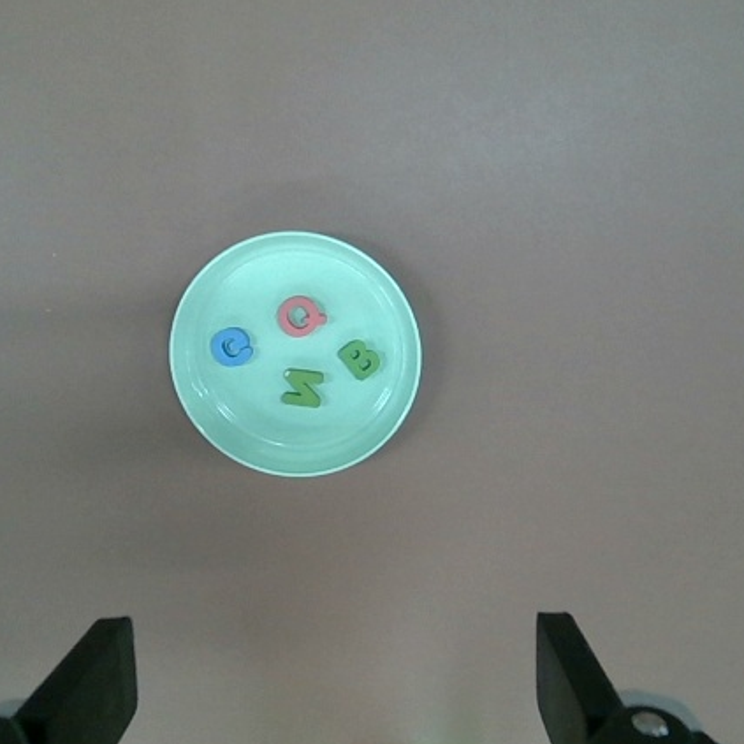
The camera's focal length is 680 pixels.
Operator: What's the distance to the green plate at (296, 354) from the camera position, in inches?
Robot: 21.9
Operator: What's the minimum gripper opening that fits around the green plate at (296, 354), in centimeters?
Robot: 19.6
